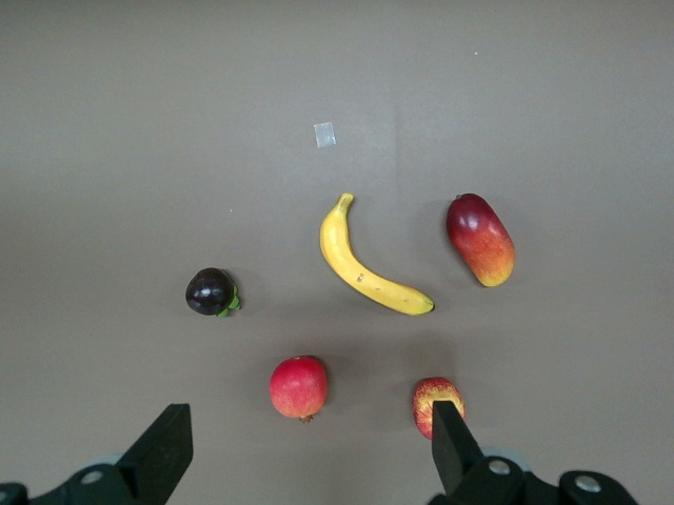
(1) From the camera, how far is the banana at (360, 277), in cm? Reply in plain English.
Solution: Measured from the camera, the banana at (360, 277) is 51.6 cm away.
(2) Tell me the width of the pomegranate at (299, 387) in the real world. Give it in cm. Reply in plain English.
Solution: The pomegranate at (299, 387) measures 7.5 cm across.
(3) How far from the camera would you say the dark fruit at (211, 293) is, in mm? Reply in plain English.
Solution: The dark fruit at (211, 293) sits 520 mm from the camera.
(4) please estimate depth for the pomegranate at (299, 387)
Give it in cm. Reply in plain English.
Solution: From the viewpoint of this photo, the pomegranate at (299, 387) is 51.4 cm away.
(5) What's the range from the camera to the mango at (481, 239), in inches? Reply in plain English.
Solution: The camera sees the mango at (481, 239) at a depth of 19.0 in.
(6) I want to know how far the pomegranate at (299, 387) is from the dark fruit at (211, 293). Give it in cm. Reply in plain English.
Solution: As the crow flies, the pomegranate at (299, 387) to the dark fruit at (211, 293) is 16.4 cm.
